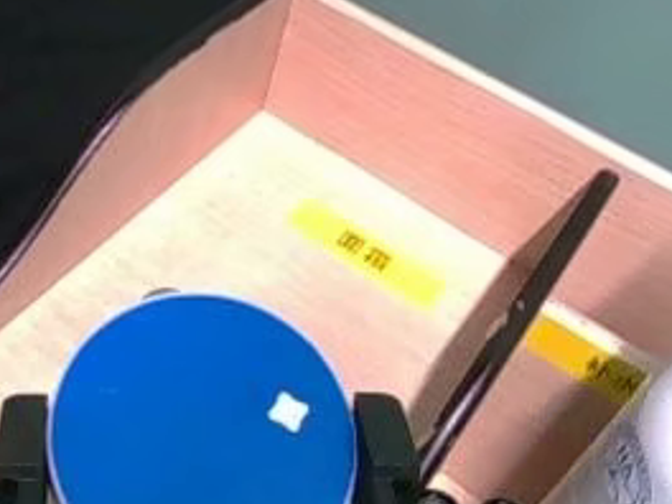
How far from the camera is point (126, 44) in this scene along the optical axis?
47.8 centimetres

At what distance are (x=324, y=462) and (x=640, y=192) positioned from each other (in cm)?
15.4

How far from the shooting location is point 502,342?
239mm

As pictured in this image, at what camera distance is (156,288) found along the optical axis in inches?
11.04

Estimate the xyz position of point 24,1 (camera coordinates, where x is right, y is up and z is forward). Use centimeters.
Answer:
(-15.7, 12.6, 48.1)

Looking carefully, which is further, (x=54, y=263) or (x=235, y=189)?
(x=235, y=189)

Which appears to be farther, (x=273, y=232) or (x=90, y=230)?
(x=273, y=232)

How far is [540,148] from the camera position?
0.29m

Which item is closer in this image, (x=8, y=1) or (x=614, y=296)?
(x=614, y=296)

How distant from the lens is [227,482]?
6.37 inches

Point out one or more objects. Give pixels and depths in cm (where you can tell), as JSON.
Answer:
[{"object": "blue-lidded jar", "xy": [199, 456], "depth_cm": 16.2}, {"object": "dark divider", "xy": [505, 309]}]

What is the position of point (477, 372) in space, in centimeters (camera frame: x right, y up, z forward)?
(3.0, -2.6, 23.6)

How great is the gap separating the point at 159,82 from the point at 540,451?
141 mm

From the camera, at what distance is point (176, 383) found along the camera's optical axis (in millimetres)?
166

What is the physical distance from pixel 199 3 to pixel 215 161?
0.22 meters

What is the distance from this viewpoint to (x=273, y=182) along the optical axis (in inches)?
12.61

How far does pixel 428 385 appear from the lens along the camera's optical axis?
28.6 cm
